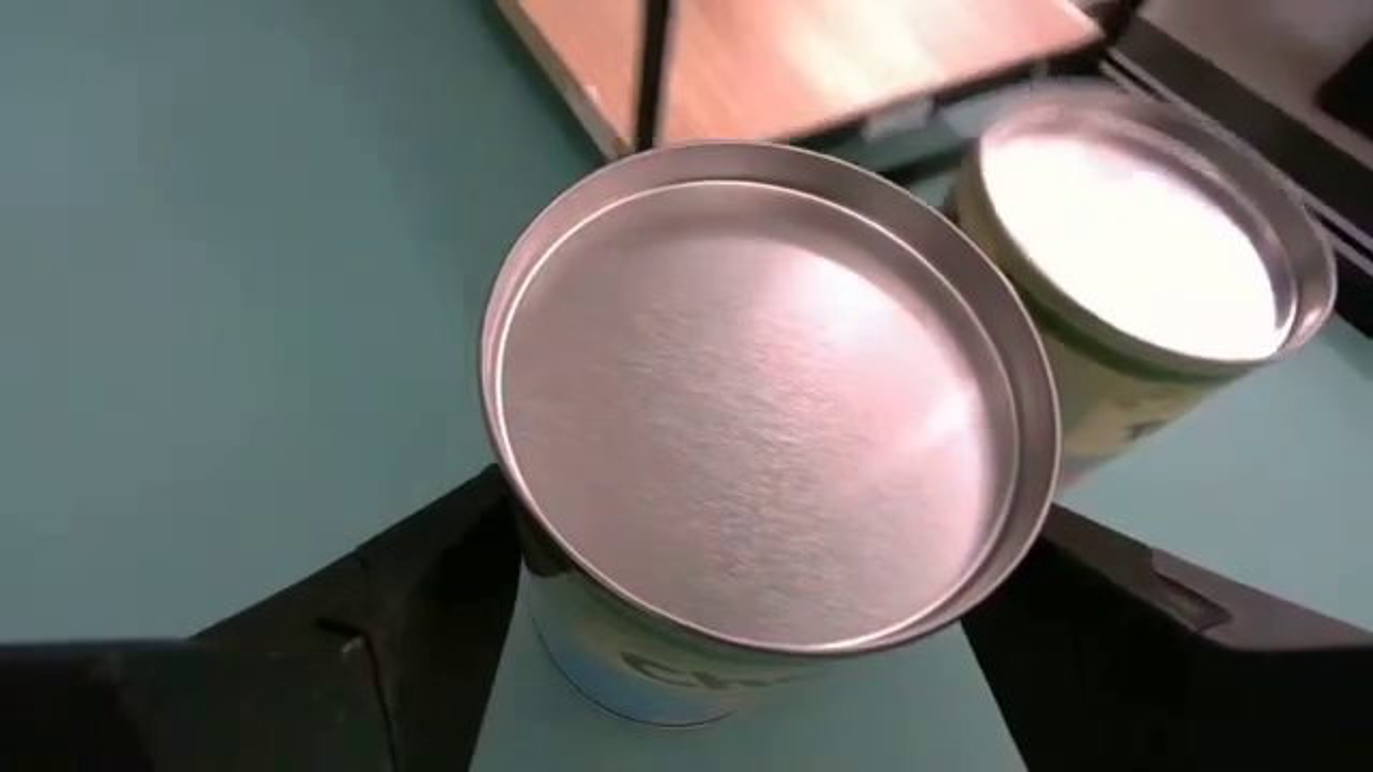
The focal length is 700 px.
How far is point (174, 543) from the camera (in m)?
0.173
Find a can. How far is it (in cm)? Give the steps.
Pixel: (769, 404)
Endpoints: (652, 150), (856, 655)
Size in pixels = √((856 − 652)² + (655 − 150)²) = 545 px
Actual size ≈ 7.0 cm
Depth = focal length × actual size ÷ size in pixels = 700 × 7.0 ÷ 545 = 9.0 cm
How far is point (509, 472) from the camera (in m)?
0.076
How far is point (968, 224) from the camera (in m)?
0.129
